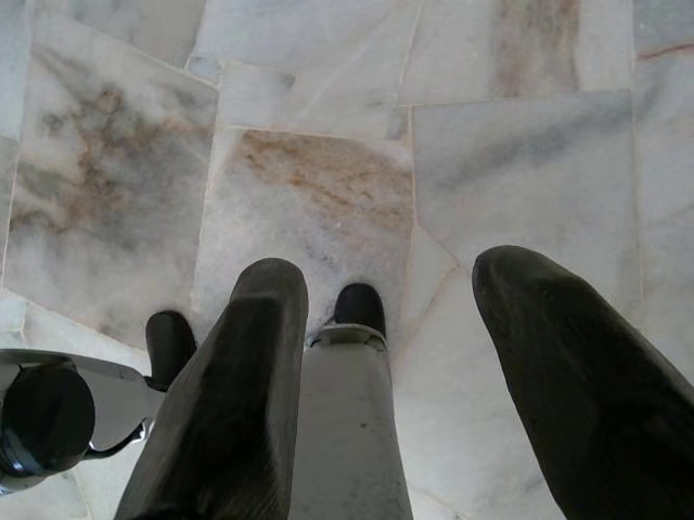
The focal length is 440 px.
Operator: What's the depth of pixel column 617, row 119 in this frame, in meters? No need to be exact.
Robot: 0.62
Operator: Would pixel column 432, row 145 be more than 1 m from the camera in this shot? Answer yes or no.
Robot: No
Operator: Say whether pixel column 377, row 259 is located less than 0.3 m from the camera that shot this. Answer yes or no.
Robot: No
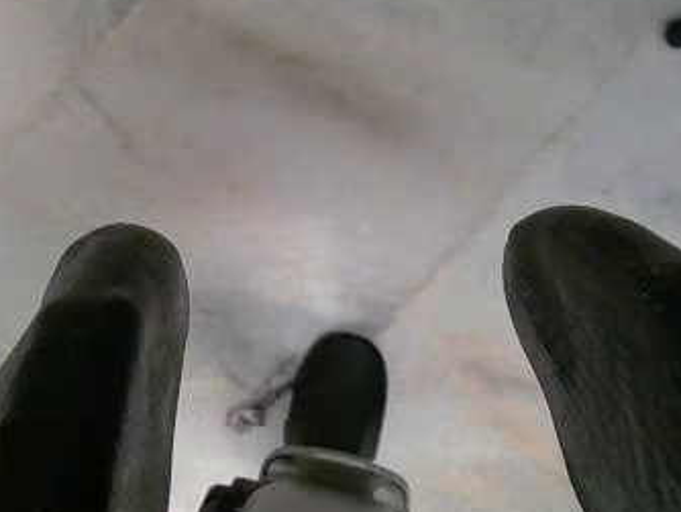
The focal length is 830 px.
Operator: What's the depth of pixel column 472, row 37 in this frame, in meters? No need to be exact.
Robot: 0.67
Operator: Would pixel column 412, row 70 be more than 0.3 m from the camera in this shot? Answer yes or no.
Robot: Yes
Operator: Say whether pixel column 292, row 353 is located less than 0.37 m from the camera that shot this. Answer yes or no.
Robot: No
